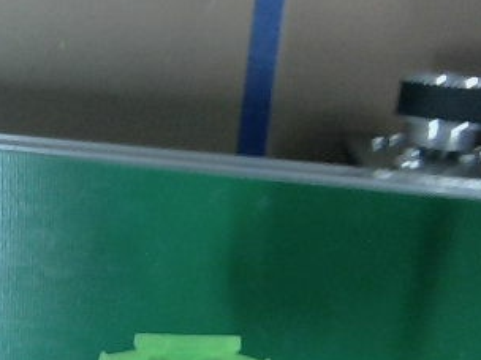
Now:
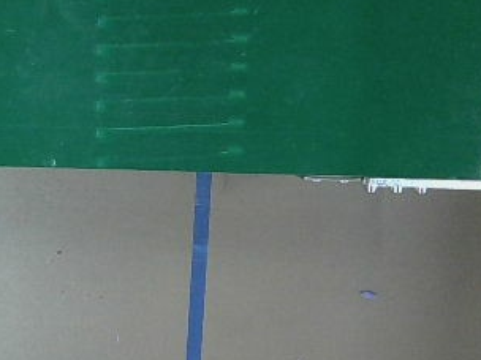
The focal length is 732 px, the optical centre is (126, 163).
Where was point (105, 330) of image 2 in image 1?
out of view
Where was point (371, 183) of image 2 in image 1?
out of view
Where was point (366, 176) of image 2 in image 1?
out of view
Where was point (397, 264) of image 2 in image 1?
out of view
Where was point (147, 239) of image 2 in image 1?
out of view
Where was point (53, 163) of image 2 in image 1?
out of view
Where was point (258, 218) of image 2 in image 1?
out of view
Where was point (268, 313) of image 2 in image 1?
out of view
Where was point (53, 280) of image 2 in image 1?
out of view
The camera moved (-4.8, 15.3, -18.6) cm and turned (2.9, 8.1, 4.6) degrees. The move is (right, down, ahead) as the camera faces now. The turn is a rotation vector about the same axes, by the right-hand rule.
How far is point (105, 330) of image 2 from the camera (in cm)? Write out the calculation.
In image 1: out of view, so can't triangulate
Depth ≈ 49.1 cm
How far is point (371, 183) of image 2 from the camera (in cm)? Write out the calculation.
In image 1: out of view, so can't triangulate
Depth ≈ 41.4 cm
